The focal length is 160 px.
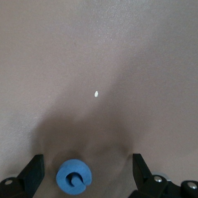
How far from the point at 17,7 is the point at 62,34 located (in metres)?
0.04

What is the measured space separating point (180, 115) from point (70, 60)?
0.11m

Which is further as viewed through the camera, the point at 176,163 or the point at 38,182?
the point at 176,163

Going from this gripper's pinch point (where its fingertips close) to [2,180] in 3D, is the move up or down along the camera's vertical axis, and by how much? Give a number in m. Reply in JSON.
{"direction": "down", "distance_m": 0.021}

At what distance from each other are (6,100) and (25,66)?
0.04m

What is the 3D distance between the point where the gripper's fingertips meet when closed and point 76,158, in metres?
0.01

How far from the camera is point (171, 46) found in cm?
14.0

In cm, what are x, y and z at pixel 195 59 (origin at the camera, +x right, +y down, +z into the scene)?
(8.6, -3.6, 14.1)

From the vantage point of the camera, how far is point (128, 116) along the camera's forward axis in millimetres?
149

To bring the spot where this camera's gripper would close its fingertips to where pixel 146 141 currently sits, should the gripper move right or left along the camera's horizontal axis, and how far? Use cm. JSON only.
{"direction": "right", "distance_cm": 5.6}

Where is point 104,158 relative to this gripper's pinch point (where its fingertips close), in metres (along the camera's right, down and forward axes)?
(0.017, -0.002, -0.008)

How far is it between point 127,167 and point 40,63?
0.13 meters

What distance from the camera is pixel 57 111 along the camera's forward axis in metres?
0.15

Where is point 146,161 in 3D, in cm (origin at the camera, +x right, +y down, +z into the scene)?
(4.7, 6.1, 15.5)

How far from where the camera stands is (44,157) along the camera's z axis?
155mm

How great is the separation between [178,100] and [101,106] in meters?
0.07

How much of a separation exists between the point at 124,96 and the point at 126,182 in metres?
0.09

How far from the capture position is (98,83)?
0.474 feet

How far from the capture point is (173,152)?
154 mm

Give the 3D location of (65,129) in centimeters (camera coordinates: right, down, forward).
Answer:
(-3.2, 2.9, 15.1)

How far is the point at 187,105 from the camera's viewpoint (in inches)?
5.81

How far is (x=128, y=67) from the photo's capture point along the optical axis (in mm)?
143

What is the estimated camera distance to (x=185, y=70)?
0.14 m
